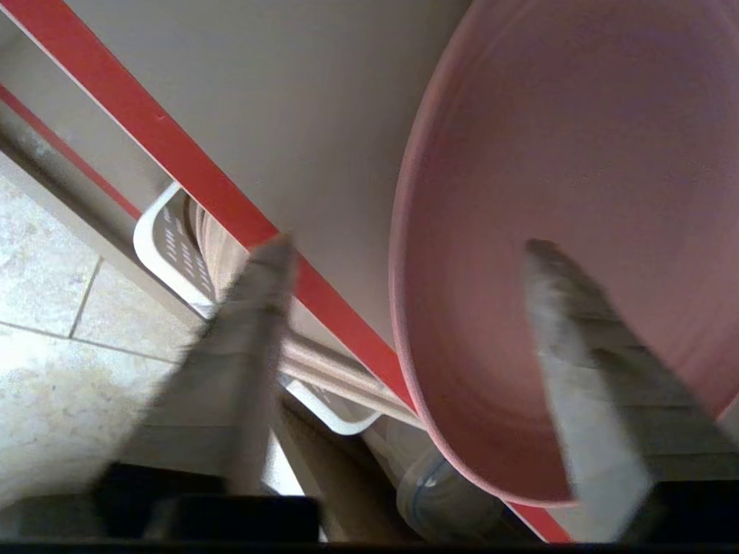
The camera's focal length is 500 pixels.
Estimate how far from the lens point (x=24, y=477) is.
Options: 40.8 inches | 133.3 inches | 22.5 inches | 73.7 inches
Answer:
22.5 inches
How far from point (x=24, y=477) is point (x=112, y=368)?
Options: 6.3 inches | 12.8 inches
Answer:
6.3 inches
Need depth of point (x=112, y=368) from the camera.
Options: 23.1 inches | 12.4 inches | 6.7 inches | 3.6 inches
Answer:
23.1 inches
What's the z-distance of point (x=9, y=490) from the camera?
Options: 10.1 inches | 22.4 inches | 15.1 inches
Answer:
22.4 inches
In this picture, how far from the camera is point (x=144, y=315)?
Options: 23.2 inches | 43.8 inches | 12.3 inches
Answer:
23.2 inches
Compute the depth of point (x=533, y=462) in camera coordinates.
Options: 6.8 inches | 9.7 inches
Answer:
6.8 inches
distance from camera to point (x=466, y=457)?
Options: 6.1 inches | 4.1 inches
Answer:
6.1 inches
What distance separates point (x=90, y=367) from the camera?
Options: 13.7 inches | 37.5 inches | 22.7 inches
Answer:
22.7 inches
